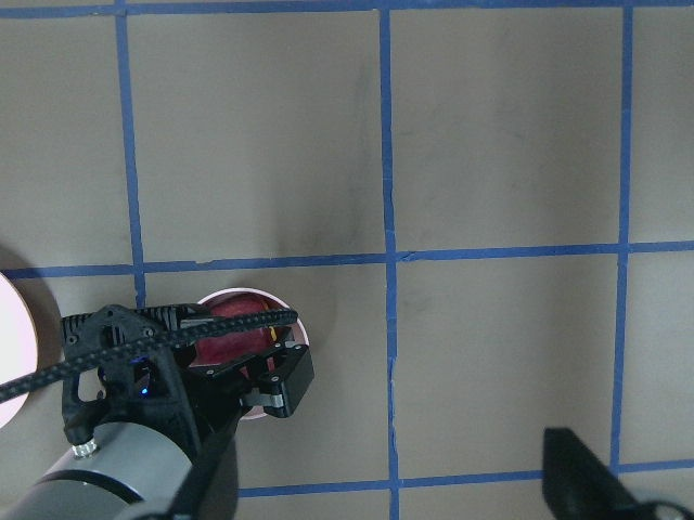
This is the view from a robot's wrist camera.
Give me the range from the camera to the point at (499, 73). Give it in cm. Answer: 47.7
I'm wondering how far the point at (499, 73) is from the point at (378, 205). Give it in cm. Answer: 16.9
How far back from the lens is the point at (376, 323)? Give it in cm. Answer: 50.1
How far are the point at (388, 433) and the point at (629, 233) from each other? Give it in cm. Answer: 31.6
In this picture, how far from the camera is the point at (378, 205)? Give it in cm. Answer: 48.7
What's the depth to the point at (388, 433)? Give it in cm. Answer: 51.6
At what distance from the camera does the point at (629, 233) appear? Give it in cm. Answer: 50.4
